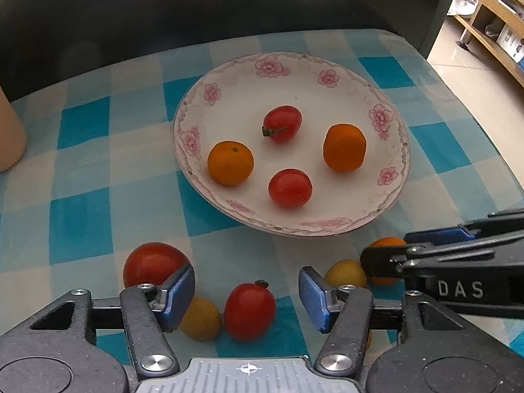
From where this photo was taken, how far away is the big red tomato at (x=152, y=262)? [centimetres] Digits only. 16.1
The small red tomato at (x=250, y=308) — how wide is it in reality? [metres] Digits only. 0.030
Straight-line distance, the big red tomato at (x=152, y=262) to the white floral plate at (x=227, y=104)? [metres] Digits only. 0.155
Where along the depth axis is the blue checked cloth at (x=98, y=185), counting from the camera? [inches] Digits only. 8.9
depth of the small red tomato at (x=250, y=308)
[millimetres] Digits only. 164
